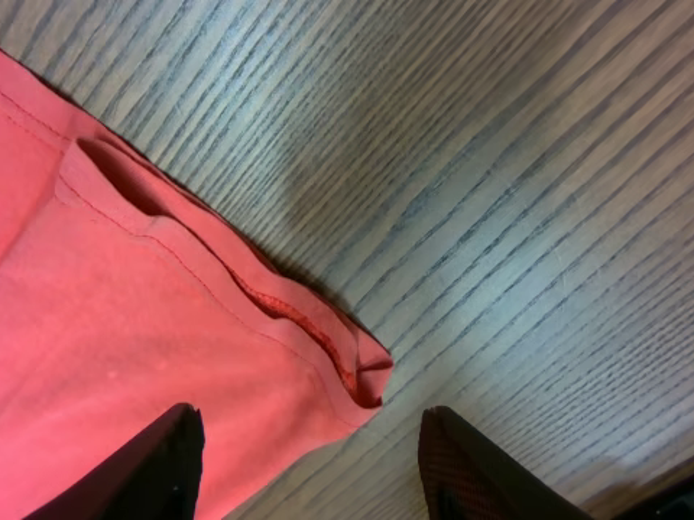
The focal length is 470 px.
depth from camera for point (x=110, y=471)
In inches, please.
The camera is 2.4 inches from point (x=110, y=471).
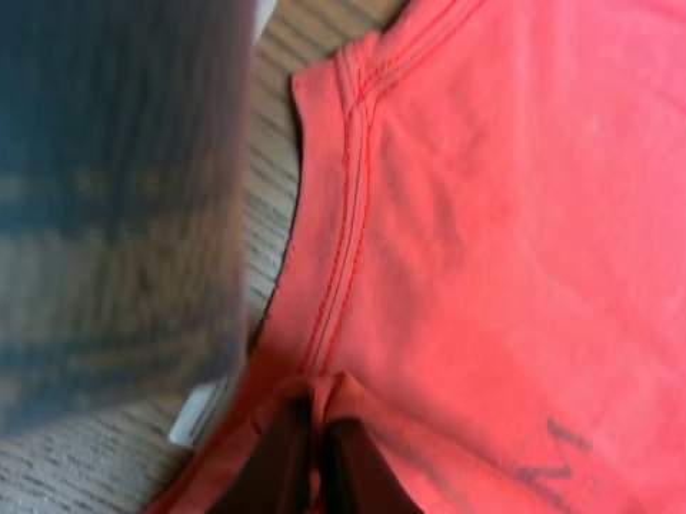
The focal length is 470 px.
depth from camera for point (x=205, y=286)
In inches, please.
The camera is 5.2 inches from point (x=205, y=286).
